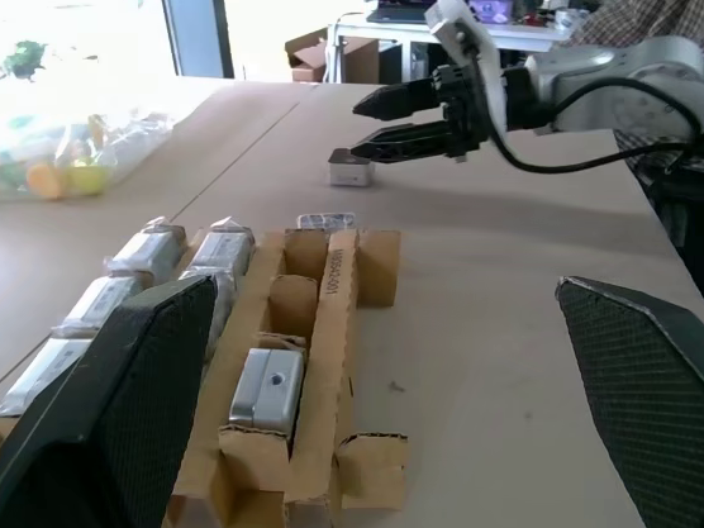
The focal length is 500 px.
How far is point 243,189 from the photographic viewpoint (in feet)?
1.477

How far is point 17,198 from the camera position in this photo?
0.422m

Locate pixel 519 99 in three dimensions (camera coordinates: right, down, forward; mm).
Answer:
(121, -119, 359)

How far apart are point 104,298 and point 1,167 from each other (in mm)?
264

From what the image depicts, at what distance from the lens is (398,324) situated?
0.973 ft

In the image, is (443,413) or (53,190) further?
(53,190)

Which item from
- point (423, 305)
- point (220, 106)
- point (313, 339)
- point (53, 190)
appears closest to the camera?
point (313, 339)

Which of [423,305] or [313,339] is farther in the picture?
[423,305]

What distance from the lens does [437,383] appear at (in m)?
0.258

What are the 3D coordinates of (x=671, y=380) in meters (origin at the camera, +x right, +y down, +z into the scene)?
(0.044, 0.016, 0.068)

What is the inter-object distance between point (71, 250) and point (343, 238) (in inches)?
8.42

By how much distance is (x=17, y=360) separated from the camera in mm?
268

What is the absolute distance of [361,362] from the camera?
27.0 centimetres

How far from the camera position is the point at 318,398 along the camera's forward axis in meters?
0.204

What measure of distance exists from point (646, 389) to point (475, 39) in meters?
0.303

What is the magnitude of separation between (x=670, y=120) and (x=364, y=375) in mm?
279

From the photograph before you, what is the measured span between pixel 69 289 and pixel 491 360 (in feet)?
0.888

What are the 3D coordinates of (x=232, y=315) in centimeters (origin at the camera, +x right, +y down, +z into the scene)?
(-5.9, 2.6, 24.7)

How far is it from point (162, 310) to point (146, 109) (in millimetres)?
540

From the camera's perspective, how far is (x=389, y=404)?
246mm

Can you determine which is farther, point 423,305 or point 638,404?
point 423,305

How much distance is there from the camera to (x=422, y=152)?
395 millimetres

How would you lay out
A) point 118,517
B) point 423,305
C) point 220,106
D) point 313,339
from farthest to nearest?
point 220,106 → point 423,305 → point 313,339 → point 118,517
